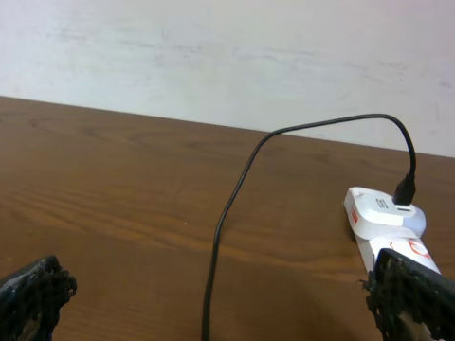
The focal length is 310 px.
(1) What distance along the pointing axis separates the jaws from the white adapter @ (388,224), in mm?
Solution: About 191 mm.
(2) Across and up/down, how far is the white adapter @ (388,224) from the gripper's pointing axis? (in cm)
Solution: Right: 18 cm and down: 11 cm.
